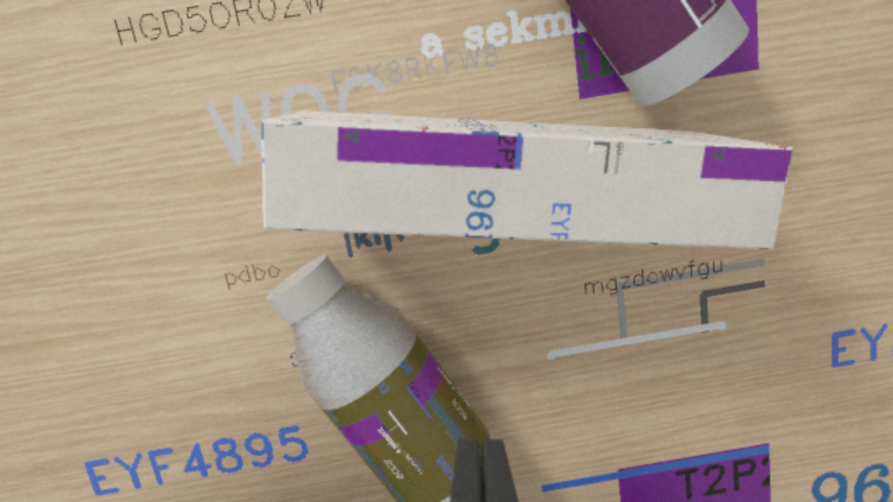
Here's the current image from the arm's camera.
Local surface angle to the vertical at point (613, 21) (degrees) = 37
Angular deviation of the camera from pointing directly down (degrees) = 15
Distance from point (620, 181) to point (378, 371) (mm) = 116
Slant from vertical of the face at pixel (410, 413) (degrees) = 66
